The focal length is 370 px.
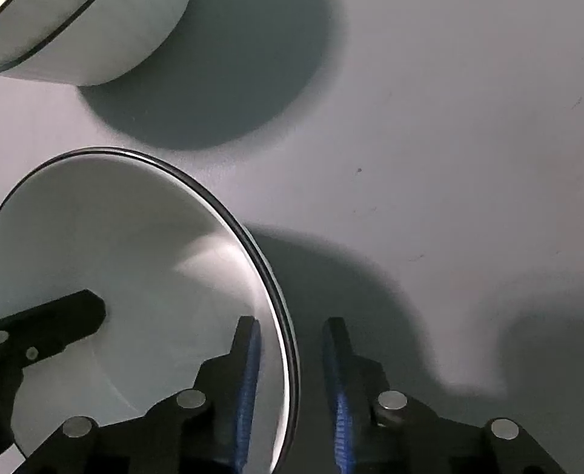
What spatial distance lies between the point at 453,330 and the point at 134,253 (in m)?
0.129

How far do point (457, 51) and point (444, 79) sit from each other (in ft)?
0.051

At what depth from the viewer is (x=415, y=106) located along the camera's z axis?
13.5cm

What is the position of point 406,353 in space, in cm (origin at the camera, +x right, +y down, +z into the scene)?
(4.3, 4.4, 13.2)

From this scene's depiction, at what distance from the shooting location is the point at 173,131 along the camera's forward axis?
0.155 m

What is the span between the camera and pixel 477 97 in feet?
0.427

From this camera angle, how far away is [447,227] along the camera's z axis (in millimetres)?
131

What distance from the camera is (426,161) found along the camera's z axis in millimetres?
134

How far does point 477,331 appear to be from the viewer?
12.7 cm

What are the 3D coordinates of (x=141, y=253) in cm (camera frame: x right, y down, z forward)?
(-6.1, 0.7, 14.2)

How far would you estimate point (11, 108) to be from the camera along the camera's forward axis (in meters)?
0.180

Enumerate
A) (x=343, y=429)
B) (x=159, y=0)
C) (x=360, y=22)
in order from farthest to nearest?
(x=360, y=22)
(x=159, y=0)
(x=343, y=429)

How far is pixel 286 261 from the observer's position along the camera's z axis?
142 millimetres

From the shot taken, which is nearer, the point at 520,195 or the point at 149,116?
the point at 520,195

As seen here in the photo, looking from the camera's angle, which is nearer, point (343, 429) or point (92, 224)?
point (343, 429)

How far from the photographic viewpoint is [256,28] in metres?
0.149

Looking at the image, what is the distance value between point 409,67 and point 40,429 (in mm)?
207

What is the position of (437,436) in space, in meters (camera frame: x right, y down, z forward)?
(0.031, 0.043, 0.067)

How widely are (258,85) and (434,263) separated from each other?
0.100 metres

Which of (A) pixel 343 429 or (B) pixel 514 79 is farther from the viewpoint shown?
(B) pixel 514 79

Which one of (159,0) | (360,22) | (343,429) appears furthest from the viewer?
(360,22)

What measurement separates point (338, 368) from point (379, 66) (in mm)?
115

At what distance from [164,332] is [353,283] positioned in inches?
3.09
